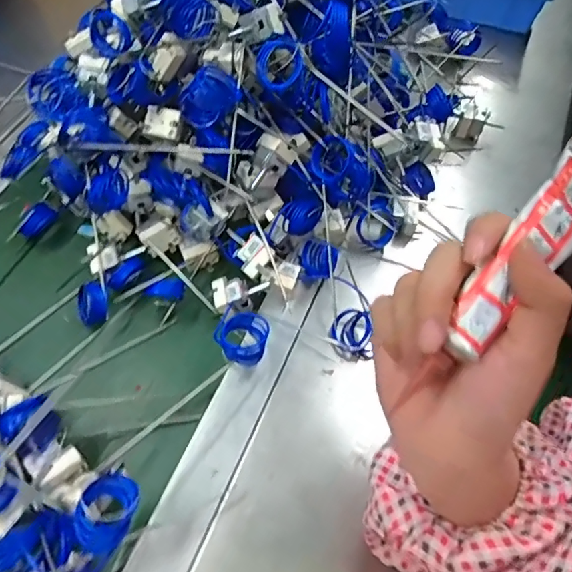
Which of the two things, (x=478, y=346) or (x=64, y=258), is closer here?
(x=478, y=346)

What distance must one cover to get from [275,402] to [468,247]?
315 millimetres

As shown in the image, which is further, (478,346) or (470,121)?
(470,121)

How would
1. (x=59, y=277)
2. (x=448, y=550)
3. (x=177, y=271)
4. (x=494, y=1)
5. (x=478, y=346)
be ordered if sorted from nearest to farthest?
(x=478, y=346) → (x=448, y=550) → (x=177, y=271) → (x=59, y=277) → (x=494, y=1)

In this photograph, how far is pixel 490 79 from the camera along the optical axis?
0.682m

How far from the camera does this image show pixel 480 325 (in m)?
0.209

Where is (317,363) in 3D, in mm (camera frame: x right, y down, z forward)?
(31, 76, 503)

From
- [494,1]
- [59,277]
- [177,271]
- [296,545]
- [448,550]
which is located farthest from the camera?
[494,1]

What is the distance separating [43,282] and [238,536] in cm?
35.0

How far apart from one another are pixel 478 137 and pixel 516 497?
505 mm

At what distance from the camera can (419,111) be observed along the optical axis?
0.578 m

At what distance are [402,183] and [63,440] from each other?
0.426 metres

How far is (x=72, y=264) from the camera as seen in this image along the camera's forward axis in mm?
588

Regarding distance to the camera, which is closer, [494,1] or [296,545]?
[296,545]

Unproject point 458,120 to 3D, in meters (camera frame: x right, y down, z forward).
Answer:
(0.220, -0.211, 0.623)

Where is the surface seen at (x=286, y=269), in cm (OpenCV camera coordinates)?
(0.0, -1.8, 52.4)

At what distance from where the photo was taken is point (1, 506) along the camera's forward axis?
38.1 centimetres

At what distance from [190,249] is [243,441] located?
0.673 ft

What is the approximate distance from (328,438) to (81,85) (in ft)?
1.366

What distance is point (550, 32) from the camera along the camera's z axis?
2.413 ft

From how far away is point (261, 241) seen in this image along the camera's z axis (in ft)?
1.678

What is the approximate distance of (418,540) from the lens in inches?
10.84

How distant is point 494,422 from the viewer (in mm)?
214
